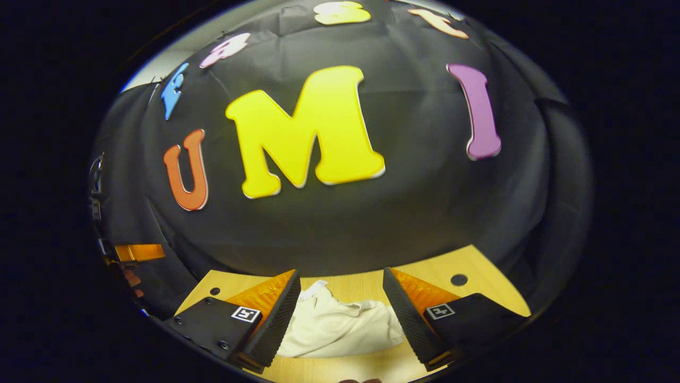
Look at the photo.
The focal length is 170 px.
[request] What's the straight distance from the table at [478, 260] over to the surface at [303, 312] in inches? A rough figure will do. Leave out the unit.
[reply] 23
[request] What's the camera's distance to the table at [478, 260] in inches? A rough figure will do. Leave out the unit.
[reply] 16
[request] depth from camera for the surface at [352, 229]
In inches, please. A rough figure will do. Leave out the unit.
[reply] 17
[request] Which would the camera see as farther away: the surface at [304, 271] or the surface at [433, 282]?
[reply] surface at [304, 271]
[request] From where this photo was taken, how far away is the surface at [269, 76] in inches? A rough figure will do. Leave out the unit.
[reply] 12
